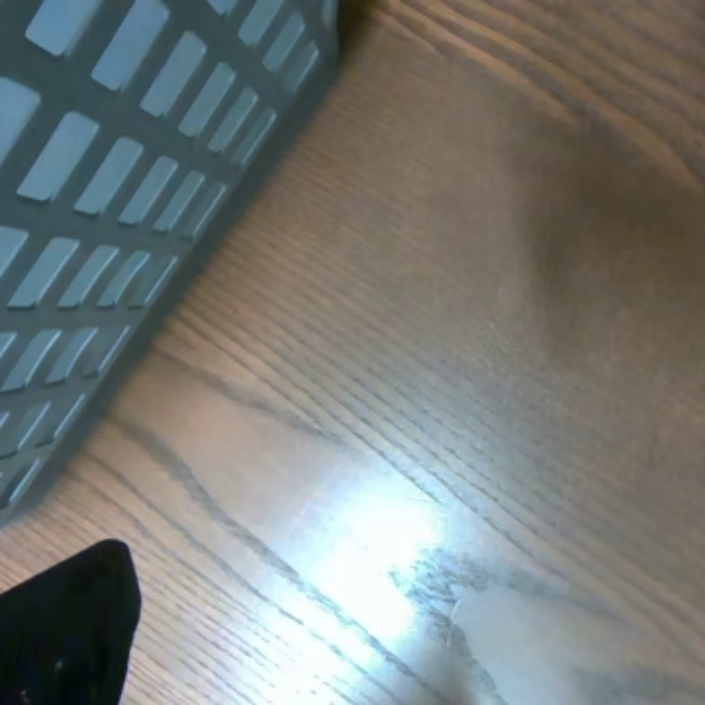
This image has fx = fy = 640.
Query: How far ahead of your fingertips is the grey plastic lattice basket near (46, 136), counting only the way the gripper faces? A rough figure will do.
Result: That'd be 10 cm.
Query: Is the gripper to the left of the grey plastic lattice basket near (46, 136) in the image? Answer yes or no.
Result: No
